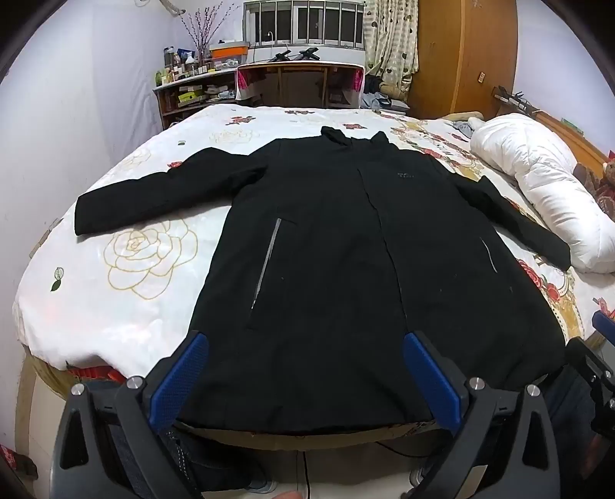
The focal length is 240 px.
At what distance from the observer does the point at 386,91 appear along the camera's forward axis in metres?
1.396

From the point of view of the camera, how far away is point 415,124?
1015 millimetres

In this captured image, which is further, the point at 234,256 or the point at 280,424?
the point at 234,256

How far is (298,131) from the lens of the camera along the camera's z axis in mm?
729

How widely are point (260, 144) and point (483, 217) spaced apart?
0.612m

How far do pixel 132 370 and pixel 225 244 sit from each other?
0.182 m

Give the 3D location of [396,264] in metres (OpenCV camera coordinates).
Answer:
(0.109, 0.000, 0.262)

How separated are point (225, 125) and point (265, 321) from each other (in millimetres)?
924

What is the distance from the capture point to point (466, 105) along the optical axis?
1.005 m

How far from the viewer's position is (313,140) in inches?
20.70

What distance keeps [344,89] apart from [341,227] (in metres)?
1.648

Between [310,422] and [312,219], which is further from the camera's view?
[312,219]

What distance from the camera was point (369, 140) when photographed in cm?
54.5

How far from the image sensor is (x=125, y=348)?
206 millimetres

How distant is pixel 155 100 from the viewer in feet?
4.123

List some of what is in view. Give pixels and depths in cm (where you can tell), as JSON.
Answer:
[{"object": "black coat", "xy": [338, 238], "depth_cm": 27.7}, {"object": "bed", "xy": [127, 269], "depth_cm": 28.3}, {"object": "orange box", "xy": [229, 50]}]

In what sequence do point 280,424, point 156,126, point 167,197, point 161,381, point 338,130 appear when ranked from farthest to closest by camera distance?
point 156,126 > point 338,130 > point 167,197 > point 280,424 > point 161,381

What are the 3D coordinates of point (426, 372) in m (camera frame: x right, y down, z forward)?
(0.055, 0.049, 0.088)
